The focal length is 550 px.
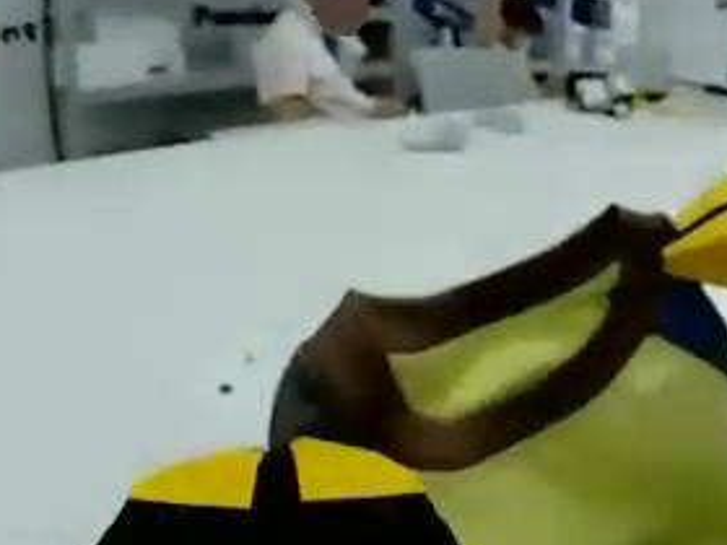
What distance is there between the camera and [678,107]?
1483 millimetres

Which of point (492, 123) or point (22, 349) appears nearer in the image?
point (22, 349)

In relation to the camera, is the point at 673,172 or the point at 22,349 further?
the point at 673,172

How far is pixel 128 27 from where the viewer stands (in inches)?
71.23

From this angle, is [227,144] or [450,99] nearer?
[227,144]

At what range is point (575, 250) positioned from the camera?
17.1cm

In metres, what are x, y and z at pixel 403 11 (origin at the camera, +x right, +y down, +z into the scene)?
(0.214, -1.165, 2.300)

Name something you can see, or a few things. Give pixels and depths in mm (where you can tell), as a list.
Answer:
- brown collar [468, 323]: 153 mm
- yellow garment [647, 530]

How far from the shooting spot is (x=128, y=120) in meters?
2.108

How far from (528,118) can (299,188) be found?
75.6cm

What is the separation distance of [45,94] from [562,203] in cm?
217.2

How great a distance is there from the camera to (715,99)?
1.534m

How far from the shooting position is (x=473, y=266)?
0.541 m

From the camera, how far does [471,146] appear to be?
95.7 cm

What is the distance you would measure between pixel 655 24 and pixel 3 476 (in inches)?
223.36

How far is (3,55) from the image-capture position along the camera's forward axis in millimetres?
1807

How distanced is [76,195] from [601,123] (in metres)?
1.200

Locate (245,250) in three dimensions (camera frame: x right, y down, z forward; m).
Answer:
(-0.116, -0.021, 0.537)
